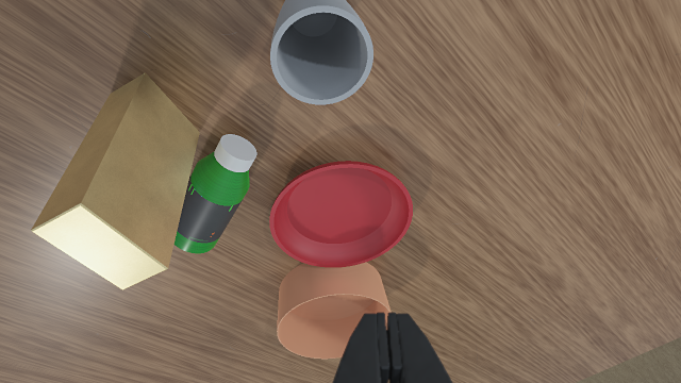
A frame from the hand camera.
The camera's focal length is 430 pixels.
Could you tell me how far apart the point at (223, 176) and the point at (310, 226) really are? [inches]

4.8 inches.

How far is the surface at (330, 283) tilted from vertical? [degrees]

3 deg.

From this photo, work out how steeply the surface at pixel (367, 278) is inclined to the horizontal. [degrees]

87 deg.

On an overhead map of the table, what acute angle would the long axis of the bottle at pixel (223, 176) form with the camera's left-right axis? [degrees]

59 deg.

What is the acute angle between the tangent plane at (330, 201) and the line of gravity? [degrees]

90 deg.

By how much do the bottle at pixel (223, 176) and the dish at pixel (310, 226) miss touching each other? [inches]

1.1 inches.

